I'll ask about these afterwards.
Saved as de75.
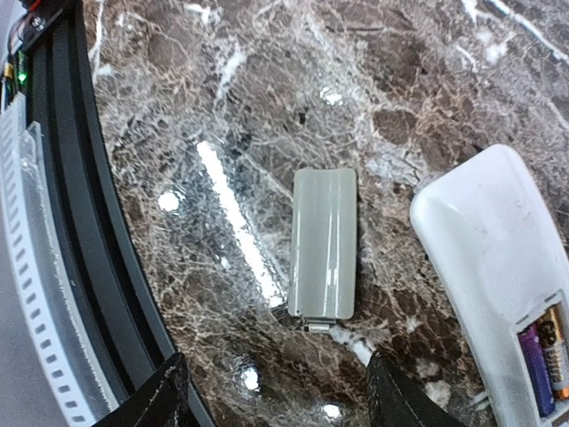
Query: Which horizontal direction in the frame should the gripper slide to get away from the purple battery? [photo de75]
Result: left
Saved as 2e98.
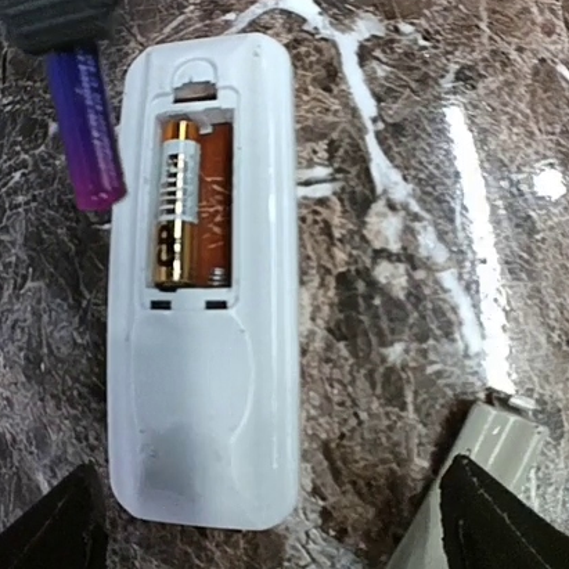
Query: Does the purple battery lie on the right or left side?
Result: left
